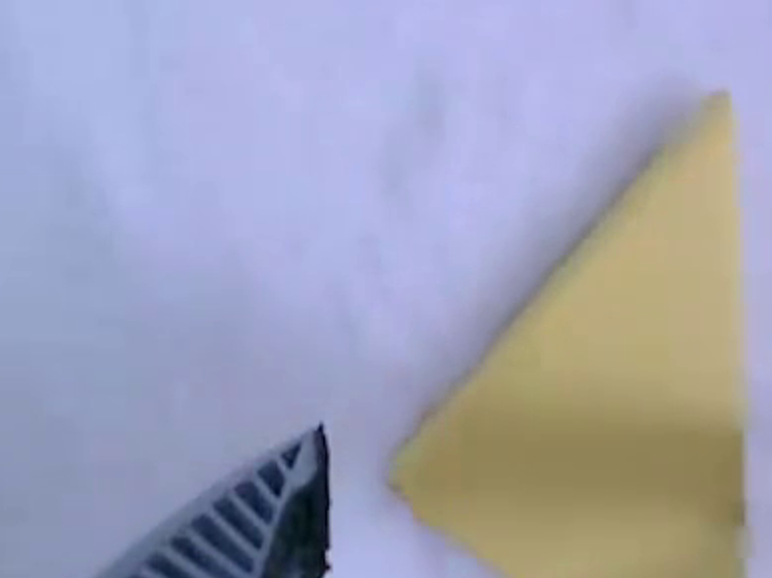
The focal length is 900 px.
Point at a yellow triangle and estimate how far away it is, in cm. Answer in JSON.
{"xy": [583, 463], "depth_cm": 13.1}
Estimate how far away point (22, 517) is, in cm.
14.1
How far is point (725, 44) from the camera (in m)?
0.12
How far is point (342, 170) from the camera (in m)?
0.12
